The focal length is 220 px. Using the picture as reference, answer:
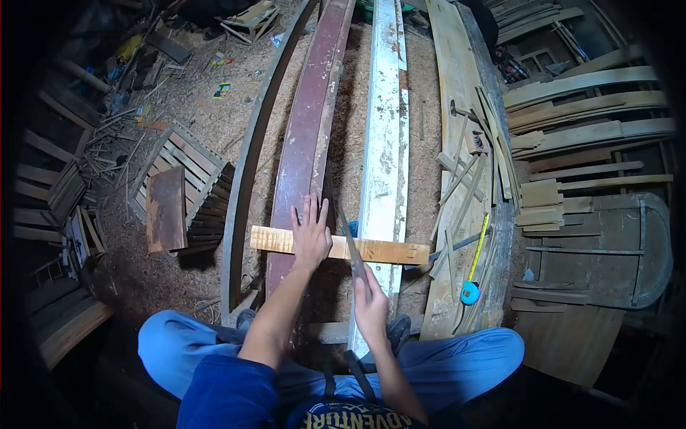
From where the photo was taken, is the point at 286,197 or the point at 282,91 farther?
the point at 282,91

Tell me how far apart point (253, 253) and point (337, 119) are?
801 mm

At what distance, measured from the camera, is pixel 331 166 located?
1.046 m

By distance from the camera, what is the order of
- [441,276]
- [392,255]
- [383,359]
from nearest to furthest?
[383,359]
[392,255]
[441,276]

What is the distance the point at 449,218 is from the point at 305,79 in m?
0.657

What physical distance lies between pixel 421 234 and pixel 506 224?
1.506 ft

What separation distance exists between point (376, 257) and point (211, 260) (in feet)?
3.179

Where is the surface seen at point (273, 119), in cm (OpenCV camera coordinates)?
(-43.2, -56.1, 108.1)

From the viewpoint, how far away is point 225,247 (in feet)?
1.819

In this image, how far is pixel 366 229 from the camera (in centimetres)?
61.1

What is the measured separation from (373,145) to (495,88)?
0.830 m

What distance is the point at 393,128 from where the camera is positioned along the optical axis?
0.644 metres

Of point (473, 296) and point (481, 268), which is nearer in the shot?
point (473, 296)

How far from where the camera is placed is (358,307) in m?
0.391

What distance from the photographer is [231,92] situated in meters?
1.051

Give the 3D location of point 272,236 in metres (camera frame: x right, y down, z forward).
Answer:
(-0.199, 0.039, 0.531)

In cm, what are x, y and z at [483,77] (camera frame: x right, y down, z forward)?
(67.2, -72.8, 78.8)

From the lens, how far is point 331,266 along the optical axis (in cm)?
103.9

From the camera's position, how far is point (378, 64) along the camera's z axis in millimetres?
648

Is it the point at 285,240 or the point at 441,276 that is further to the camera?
the point at 441,276

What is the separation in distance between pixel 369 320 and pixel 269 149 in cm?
99.3

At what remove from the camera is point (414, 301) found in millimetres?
1220

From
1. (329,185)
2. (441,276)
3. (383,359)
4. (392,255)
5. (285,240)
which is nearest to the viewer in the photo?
(383,359)
